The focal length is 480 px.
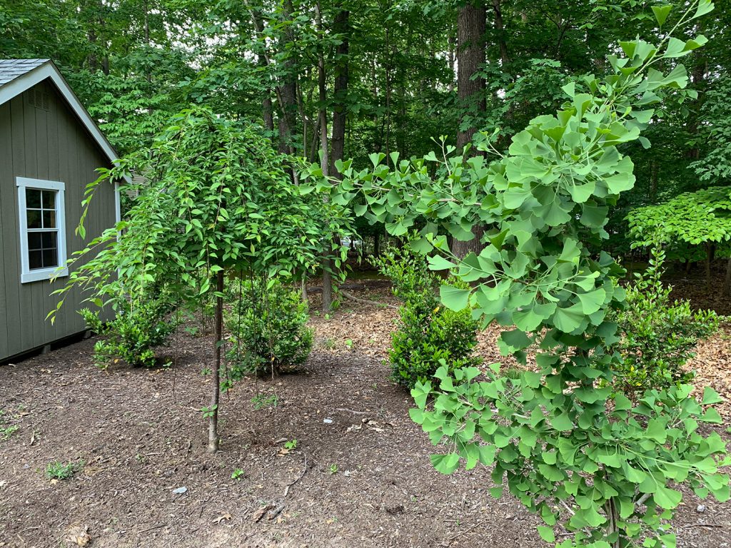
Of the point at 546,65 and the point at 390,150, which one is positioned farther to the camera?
the point at 390,150

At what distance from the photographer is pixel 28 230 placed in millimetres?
5949

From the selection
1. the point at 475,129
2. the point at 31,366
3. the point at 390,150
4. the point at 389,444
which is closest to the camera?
the point at 389,444

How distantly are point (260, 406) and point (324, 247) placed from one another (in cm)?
162

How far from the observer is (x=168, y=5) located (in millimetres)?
8703

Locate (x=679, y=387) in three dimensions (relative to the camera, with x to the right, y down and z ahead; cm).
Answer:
(98, 35, 148)

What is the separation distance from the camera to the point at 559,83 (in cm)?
617

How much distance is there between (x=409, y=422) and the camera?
13.2ft

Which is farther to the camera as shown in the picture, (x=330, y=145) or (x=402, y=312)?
(x=330, y=145)

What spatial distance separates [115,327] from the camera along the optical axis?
568 centimetres

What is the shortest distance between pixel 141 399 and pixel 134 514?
2.01m

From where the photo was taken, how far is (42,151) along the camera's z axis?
20.5 ft

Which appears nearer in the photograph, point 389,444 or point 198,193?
point 198,193

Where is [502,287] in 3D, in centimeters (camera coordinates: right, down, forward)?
(28, 3, 97)

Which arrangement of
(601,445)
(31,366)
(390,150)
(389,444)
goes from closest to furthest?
(601,445) < (389,444) < (31,366) < (390,150)

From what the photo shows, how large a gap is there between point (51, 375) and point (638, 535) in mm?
5887

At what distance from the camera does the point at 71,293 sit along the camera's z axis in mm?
6875

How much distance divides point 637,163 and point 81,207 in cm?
933

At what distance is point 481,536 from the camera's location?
2.56 meters

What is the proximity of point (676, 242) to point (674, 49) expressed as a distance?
732 centimetres

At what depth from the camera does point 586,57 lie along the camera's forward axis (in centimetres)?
749

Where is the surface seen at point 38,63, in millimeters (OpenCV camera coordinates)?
(-4038, -2594, 5871)

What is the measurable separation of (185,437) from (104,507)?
916 mm
